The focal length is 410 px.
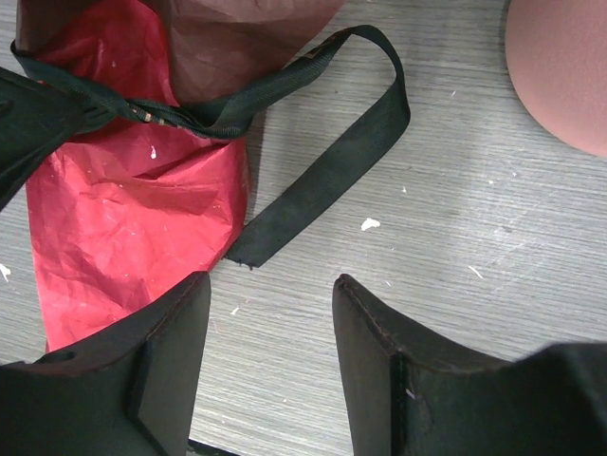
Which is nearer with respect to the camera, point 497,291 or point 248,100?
point 248,100

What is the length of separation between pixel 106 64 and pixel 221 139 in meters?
0.07

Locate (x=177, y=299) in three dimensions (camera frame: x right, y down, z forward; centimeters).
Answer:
(-3.5, 2.0, 11.1)

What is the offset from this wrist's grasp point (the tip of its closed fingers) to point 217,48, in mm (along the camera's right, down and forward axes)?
(-21, -89, 9)

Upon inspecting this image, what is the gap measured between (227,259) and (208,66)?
130mm

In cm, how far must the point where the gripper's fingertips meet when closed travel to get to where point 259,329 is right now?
13.2

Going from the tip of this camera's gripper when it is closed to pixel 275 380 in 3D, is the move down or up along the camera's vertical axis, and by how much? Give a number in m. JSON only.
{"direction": "down", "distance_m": 0.084}

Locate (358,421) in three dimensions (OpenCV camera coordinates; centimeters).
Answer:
(1.4, 5.0, 10.6)

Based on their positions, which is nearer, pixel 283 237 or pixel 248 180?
pixel 248 180

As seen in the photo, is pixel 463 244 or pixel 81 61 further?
pixel 463 244

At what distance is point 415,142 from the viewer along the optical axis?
22.8 cm

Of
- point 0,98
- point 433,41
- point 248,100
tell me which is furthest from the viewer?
point 433,41

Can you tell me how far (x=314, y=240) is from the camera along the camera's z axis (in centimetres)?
25.0

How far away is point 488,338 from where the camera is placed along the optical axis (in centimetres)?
24.5

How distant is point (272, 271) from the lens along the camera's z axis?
0.852 feet

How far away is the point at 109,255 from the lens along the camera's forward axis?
23.4 centimetres

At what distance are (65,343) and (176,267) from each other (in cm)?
8.6

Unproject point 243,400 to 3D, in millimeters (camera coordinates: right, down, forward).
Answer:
(-43, 122, 286)

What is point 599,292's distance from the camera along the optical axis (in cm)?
22.8

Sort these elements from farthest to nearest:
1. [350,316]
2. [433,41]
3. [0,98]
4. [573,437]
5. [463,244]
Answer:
[463,244]
[433,41]
[0,98]
[350,316]
[573,437]

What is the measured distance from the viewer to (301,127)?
0.24 m

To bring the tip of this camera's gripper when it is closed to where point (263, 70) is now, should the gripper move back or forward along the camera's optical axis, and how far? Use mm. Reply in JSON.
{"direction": "forward", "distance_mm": 27}

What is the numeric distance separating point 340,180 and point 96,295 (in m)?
0.16

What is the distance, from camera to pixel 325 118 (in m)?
0.23

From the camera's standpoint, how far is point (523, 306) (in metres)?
0.24

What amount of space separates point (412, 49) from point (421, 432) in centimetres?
20.2

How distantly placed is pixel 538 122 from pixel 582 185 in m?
0.04
